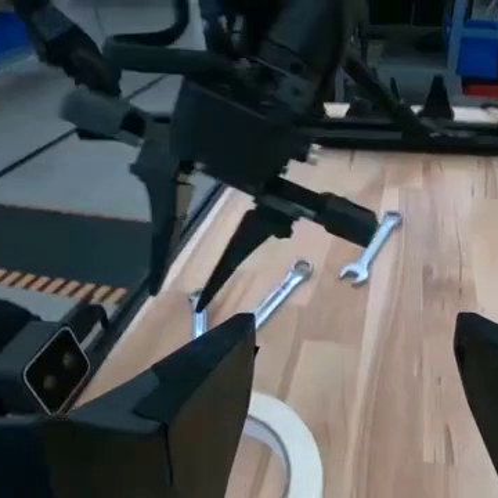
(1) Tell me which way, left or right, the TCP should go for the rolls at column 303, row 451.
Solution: It's left for the rolls at column 303, row 451.
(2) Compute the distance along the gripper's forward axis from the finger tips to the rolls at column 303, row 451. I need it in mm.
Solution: 95 mm ahead.
